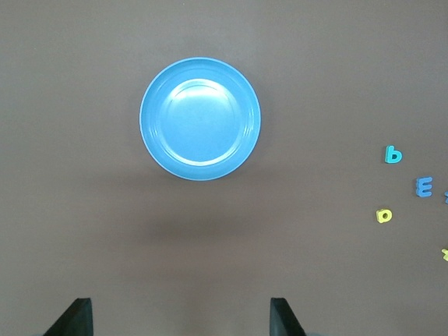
Query: Using the camera on my hand, how far up or down is the blue plate at (200, 119) from where I point?
[1] 15.1 cm up
[2] 15.1 cm down
Result: 1
Query: Give the lateral move that would center the gripper on the blue plate at (200, 119). Give it in cm.
Result: 0.9 cm to the right
Query: Would moving the gripper 16 cm in its pointing direction leave it still before the blue plate at (200, 119)?
[1] No
[2] Yes
Result: 2
